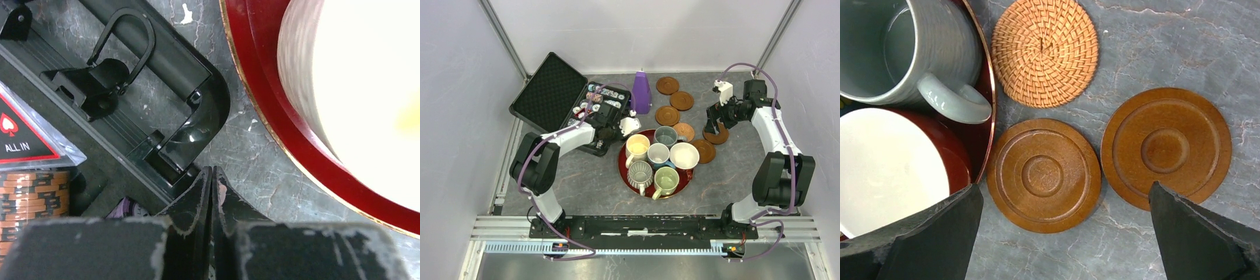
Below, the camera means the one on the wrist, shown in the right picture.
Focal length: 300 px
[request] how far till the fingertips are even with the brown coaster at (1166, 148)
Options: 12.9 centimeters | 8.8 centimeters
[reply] 8.8 centimeters
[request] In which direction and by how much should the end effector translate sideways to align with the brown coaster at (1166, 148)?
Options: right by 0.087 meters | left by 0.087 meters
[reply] right by 0.087 meters
